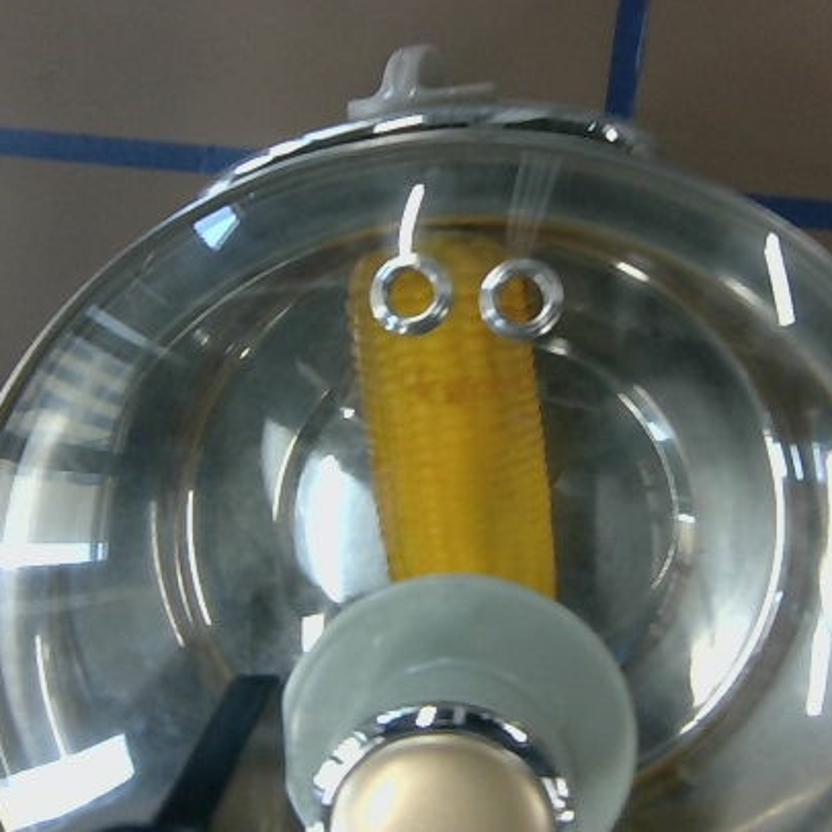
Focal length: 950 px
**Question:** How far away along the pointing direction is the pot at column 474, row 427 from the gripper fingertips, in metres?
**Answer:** 0.086

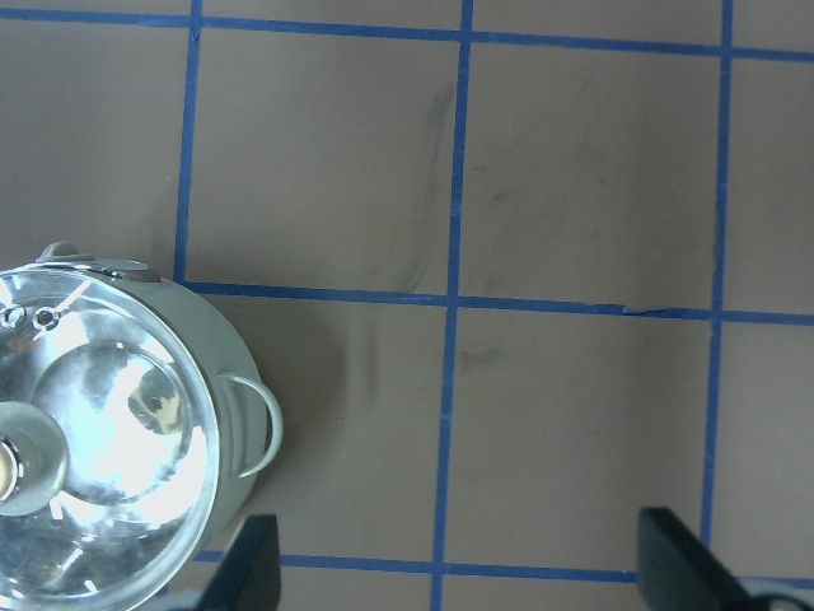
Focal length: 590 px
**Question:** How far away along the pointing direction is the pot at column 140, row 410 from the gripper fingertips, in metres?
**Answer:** 0.299

